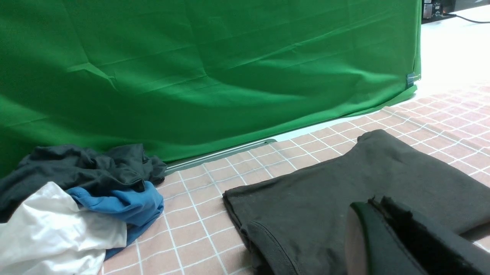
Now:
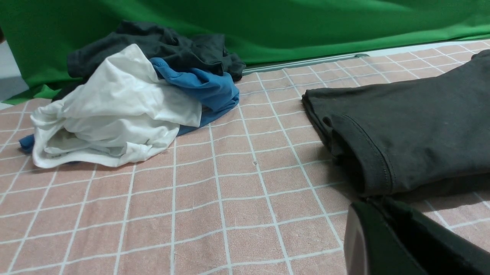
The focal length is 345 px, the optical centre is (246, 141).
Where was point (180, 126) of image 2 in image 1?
[106, 250]
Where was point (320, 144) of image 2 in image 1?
[243, 248]
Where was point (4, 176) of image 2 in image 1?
out of view
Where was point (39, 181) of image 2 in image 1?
out of view
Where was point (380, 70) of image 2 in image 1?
[286, 157]
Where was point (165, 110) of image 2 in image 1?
[89, 239]
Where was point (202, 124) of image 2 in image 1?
[128, 243]
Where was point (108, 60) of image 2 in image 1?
[24, 204]
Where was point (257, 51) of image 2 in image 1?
[176, 150]
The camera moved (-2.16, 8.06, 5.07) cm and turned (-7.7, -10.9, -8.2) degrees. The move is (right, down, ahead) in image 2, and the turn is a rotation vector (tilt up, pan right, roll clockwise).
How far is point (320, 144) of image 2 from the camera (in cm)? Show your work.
In image 1: (243, 248)
Lens distortion: small
Without the rotation = (243, 248) rotated by (7.7, 10.9, 8.2) degrees = (296, 203)
Disparity in y = 203 - 144 = 59 px
Pixels from centre = 203 - 141 = 62 px
Depth = (focal length * move down - pixels from centre * move ahead) / disparity = (345 * 8.06 - 62 * 5.07) / 59 = (2780.7 - 314.34) / 59 = 2466.36 / 59 = 41.8 cm
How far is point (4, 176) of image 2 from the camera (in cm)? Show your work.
In image 1: out of view, so can't triangulate
Depth: about 42.4 cm
